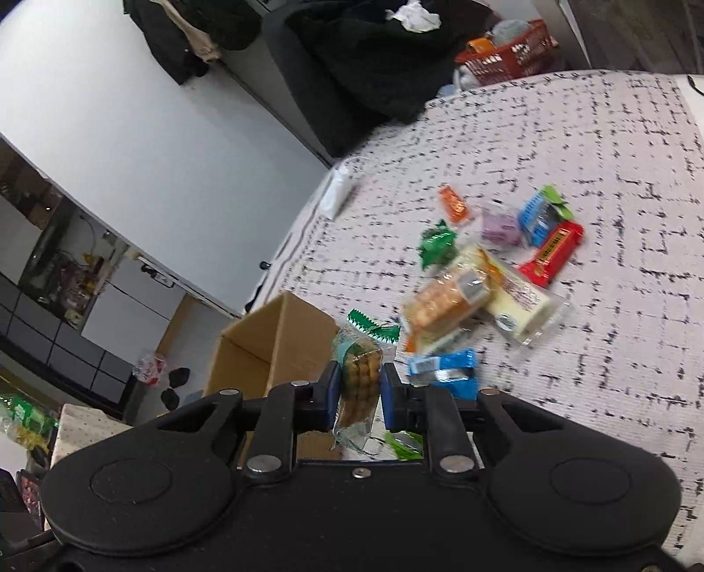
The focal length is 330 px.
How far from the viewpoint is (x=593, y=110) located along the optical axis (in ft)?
0.938

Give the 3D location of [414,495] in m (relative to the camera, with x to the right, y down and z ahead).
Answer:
(0.009, 0.036, 0.049)

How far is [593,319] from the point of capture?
0.206 m

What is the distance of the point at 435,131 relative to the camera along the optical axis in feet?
1.619

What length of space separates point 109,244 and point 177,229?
1708mm

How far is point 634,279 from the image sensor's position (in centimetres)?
19.5

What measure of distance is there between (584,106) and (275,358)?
18.61 inches

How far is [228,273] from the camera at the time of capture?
57.44 inches

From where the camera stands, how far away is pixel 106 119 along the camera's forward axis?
0.947 metres

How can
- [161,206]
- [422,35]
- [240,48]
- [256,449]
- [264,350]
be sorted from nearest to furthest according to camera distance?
[256,449], [264,350], [422,35], [240,48], [161,206]

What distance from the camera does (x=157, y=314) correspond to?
89.53 inches

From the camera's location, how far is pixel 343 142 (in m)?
0.633

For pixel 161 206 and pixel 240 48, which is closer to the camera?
pixel 240 48

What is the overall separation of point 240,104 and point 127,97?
1.908ft

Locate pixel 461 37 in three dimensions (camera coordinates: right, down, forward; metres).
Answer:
(0.212, -0.537, 0.521)

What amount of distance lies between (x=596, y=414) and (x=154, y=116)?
65.61 inches

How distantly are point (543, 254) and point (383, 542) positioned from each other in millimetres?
269

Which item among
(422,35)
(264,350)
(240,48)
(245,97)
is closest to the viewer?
(264,350)

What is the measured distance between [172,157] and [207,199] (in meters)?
0.266

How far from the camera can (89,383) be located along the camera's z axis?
223.1 centimetres

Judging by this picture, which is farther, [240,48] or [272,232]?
[272,232]

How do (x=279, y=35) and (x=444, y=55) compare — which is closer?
(x=279, y=35)

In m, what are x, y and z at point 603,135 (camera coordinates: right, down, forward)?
(0.271, -0.174, 0.264)
